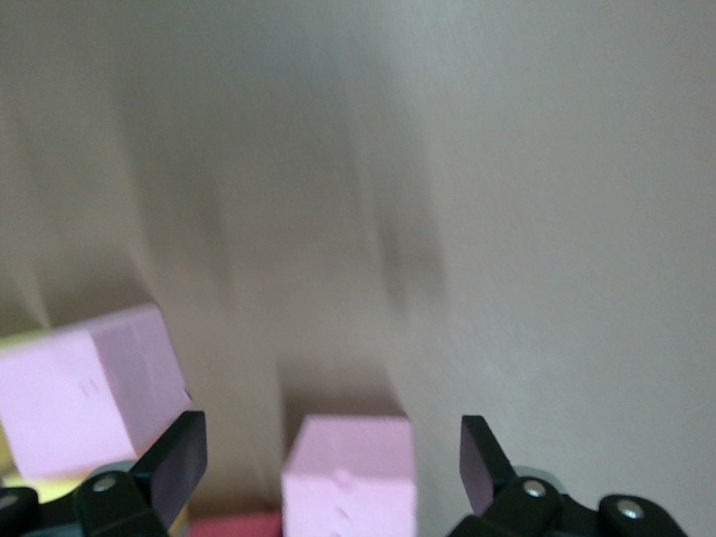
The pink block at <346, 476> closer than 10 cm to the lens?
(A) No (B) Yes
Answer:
(A) No
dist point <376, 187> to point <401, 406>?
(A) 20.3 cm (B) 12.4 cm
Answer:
(B) 12.4 cm
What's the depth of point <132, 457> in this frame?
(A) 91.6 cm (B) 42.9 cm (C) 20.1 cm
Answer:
(C) 20.1 cm
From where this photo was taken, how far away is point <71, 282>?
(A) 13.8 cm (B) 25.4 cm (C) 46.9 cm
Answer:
(B) 25.4 cm
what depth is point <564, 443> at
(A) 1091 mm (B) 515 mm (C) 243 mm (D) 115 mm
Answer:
(C) 243 mm
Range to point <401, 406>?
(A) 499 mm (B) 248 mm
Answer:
(B) 248 mm
